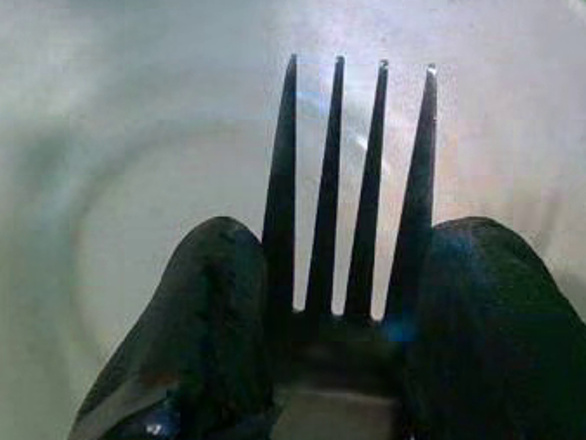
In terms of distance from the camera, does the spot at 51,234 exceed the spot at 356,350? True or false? true
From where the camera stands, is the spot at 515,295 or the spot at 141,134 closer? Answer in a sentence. That would be the spot at 515,295.
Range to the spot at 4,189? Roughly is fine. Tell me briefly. 0.15 meters from the camera.
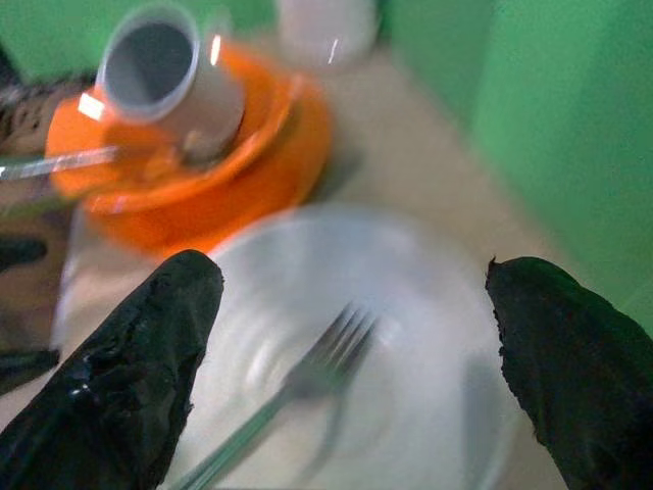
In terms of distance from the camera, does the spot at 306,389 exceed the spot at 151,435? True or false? true
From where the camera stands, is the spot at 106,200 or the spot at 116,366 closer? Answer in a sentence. That would be the spot at 116,366.
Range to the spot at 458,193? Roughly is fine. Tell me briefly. 0.29 meters from the camera.
